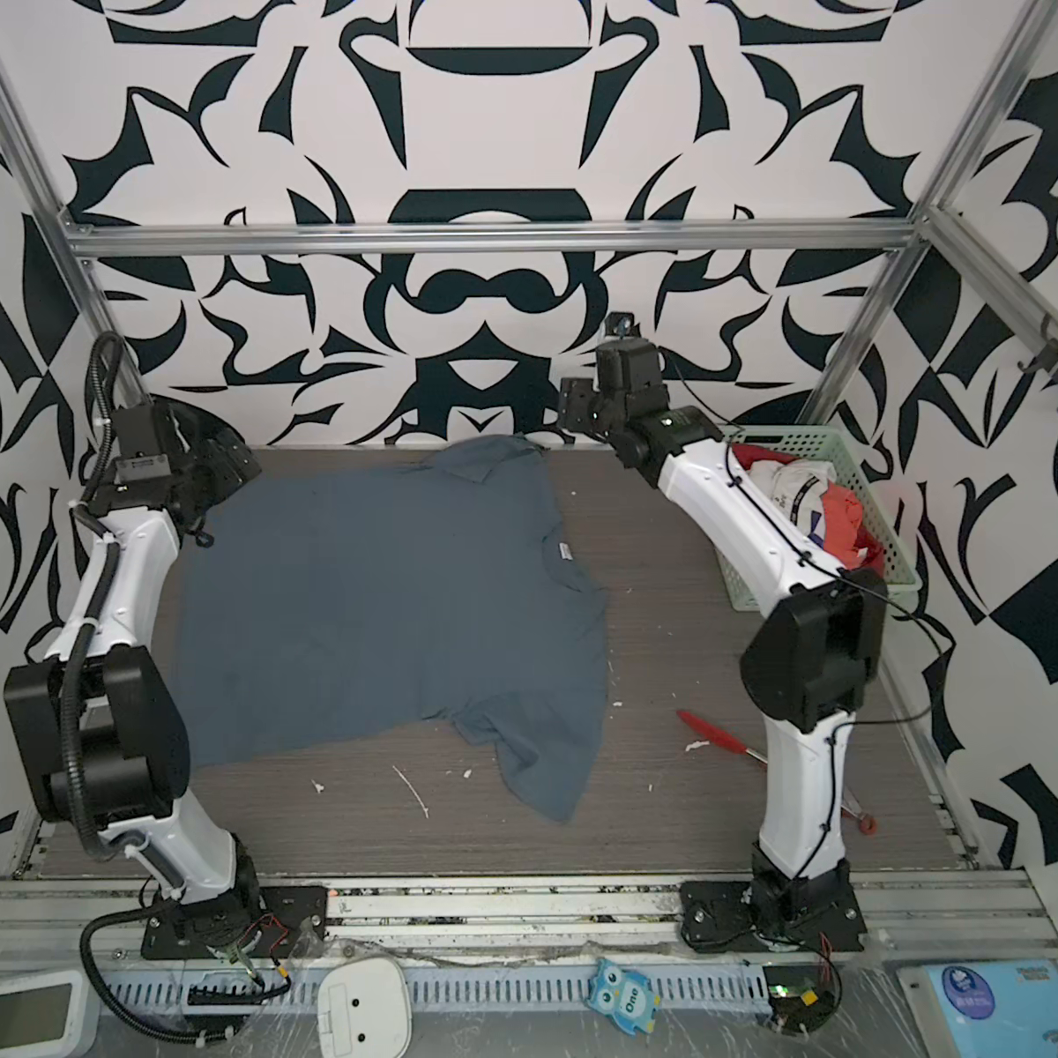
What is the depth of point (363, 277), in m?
1.024
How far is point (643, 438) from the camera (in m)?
0.669
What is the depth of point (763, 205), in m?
0.950
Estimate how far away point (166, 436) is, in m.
0.702
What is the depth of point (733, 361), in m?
1.147
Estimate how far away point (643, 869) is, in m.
0.791
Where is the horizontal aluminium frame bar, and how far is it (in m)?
(70, 227), 0.936 m
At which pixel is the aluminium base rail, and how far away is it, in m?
(2, 920), 0.767 m
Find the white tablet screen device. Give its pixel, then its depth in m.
(20, 1008), 0.858 m
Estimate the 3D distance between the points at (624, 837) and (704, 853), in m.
0.094
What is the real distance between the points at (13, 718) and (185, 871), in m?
0.229
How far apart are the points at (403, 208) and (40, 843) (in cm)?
95.6
